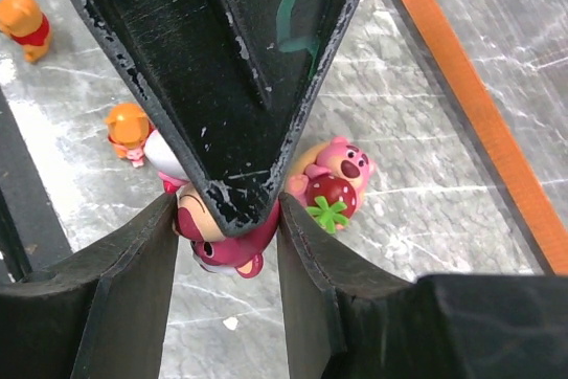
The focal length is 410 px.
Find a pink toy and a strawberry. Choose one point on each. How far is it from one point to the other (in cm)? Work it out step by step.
Pink toy: at (218, 253), depth ≈ 12.8 cm
Strawberry: at (330, 195), depth ≈ 24.5 cm
Difference across the image ≈ 6.0 cm
Depth difference = 24.5 − 12.8 = 11.7 cm
Distance = √(difference across the image² + depth difference²) = √(6.0² + 11.7²) = 13.1 cm
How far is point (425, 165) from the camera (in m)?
0.32
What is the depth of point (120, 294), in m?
0.08
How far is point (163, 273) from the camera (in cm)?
11.5
